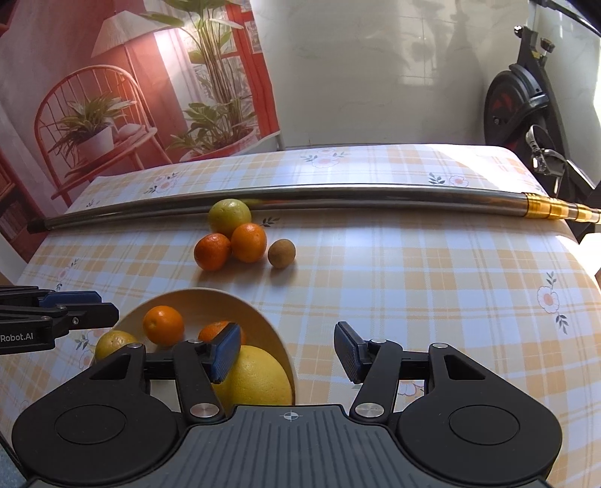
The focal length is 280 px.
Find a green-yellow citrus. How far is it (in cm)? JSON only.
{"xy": [229, 217], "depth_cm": 27.9}
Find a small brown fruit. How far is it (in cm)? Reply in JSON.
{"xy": [282, 253], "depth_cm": 25.3}
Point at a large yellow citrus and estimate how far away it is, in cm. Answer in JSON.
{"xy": [259, 379], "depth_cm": 15.0}
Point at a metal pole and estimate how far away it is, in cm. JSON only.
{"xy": [376, 193], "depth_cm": 27.5}
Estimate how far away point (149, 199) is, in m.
0.354
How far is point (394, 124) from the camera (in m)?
1.176
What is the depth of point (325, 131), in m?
1.281
